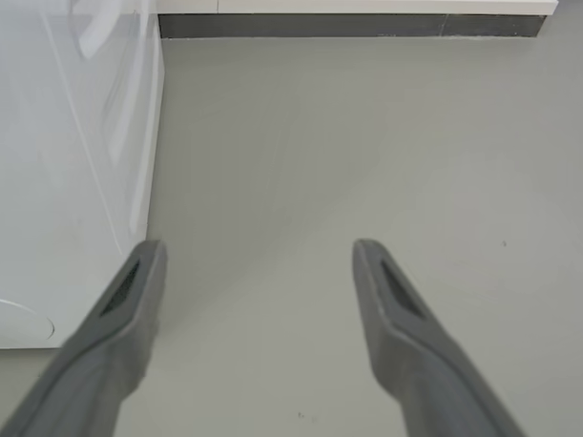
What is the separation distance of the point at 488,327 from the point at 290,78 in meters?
0.493

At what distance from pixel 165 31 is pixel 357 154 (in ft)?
1.415

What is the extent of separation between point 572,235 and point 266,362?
1.387ft

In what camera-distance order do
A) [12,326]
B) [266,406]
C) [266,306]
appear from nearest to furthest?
[12,326]
[266,406]
[266,306]

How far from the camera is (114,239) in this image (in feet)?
1.256

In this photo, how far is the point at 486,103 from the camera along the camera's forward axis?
2.572 feet

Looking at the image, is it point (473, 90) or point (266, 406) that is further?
point (473, 90)

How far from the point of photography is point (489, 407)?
7.4 cm

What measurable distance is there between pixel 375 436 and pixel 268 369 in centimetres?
12.0

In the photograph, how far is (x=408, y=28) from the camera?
874mm

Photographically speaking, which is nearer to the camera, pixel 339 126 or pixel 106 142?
pixel 106 142

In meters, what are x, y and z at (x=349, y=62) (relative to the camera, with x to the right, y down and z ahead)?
(0.099, -0.271, 0.835)

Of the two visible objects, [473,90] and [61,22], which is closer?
[61,22]

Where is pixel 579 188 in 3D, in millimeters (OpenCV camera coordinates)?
(394, -41, 678)

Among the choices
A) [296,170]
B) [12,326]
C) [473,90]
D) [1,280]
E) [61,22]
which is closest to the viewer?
[61,22]

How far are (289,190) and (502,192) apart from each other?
0.288m

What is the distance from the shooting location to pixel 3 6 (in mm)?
196

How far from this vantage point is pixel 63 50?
27.5cm

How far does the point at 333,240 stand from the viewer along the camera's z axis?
0.595m

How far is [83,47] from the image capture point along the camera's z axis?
12.54 inches

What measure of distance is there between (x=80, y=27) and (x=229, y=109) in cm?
43.4

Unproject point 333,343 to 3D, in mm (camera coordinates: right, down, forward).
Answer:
(44, 134, 507)

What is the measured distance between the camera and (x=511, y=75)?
0.836 meters
